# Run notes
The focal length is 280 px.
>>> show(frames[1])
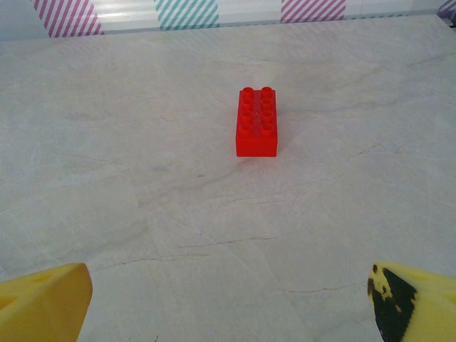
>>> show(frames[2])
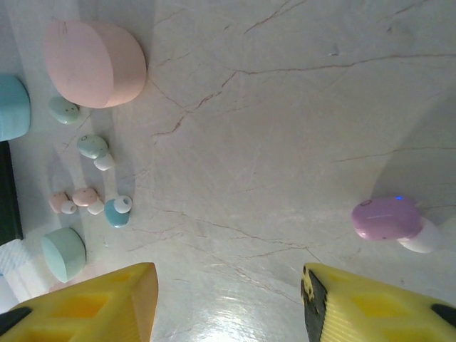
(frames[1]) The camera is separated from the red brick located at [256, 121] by 222 millimeters.
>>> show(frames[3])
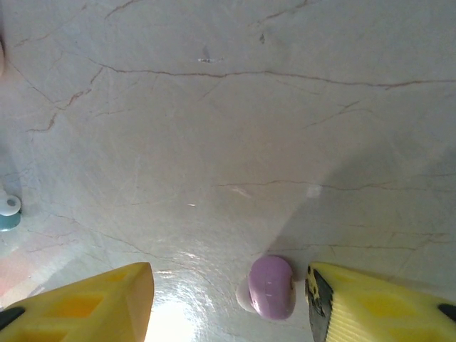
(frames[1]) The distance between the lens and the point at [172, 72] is 317 millimeters.
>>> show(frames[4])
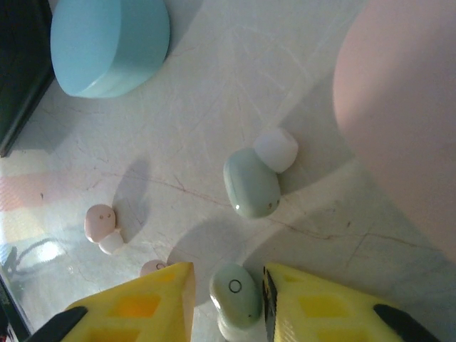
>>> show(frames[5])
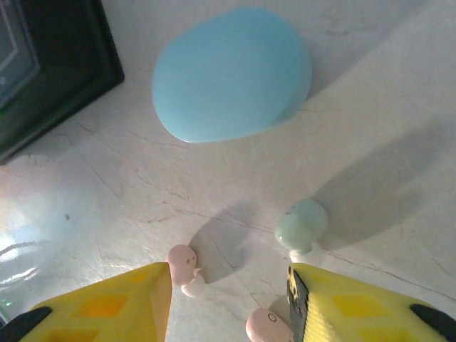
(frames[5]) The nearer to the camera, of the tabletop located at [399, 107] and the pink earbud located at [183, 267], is the tabletop.
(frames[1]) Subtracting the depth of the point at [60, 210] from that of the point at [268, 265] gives -37 millimeters.
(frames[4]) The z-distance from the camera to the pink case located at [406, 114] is 64 millimeters.
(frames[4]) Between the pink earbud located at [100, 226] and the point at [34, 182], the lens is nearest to the pink earbud located at [100, 226].
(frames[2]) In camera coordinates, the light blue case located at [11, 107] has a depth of 218 millimeters.
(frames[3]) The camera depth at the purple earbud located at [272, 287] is 90 millimeters.
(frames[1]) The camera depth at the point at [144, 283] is 166 millimeters.
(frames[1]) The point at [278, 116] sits 254 millimeters from the camera.
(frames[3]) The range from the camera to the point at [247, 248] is 100 millimeters.
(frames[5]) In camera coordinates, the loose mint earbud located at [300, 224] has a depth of 114 millimeters.
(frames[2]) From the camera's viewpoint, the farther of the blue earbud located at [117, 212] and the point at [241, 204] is the blue earbud located at [117, 212].
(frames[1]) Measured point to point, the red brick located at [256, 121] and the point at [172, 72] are 147 millimeters apart.
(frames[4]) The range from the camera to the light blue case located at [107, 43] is 95 millimeters.
